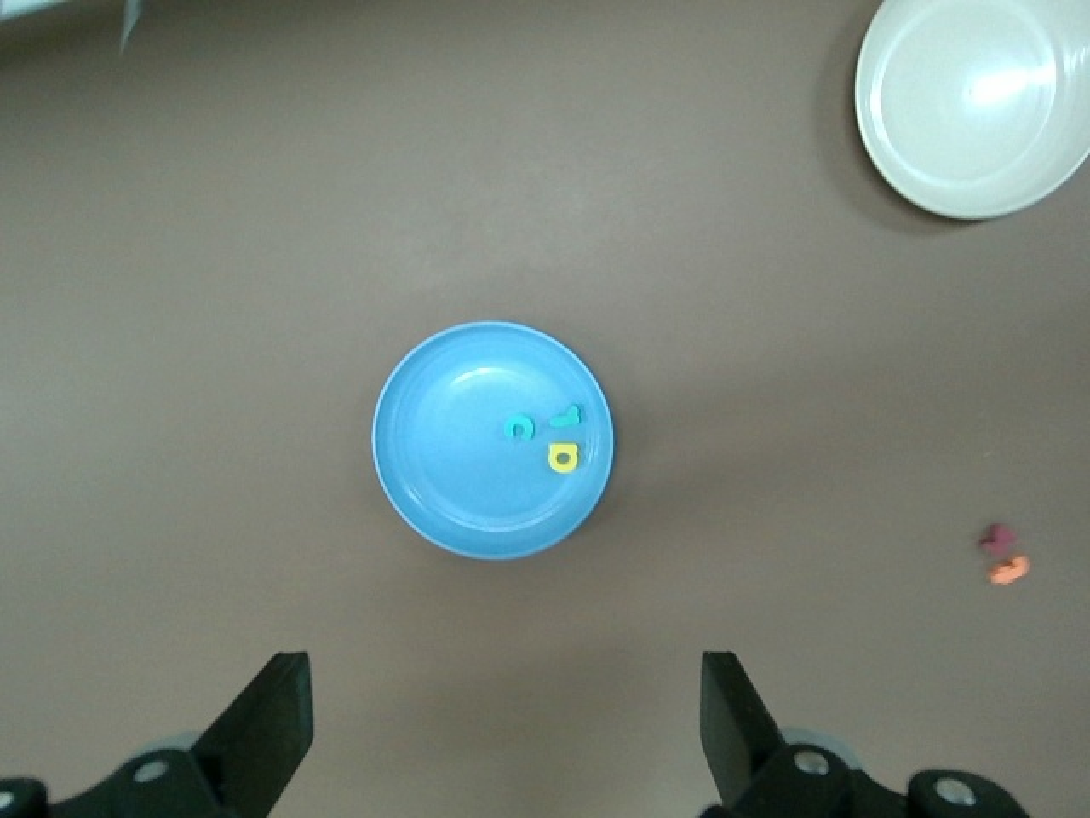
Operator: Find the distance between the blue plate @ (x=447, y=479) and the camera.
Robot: 565mm
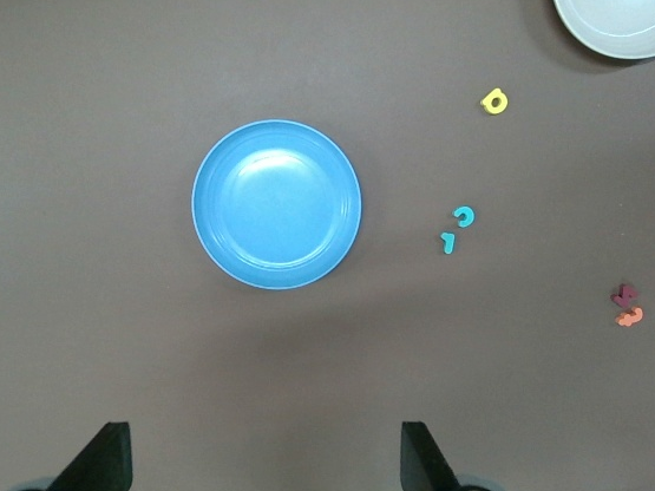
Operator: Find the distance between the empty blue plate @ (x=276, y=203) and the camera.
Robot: 551mm
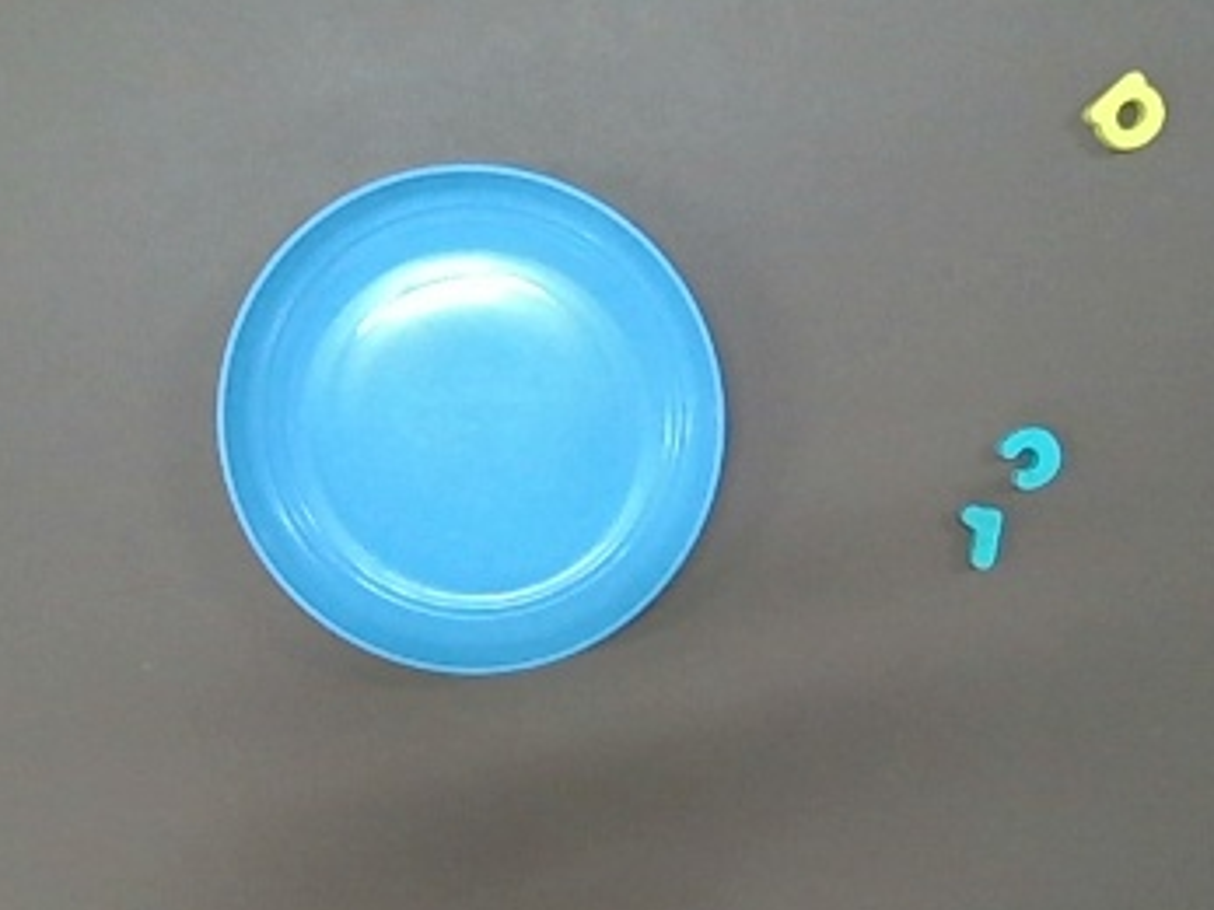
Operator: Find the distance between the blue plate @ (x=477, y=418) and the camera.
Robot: 546mm
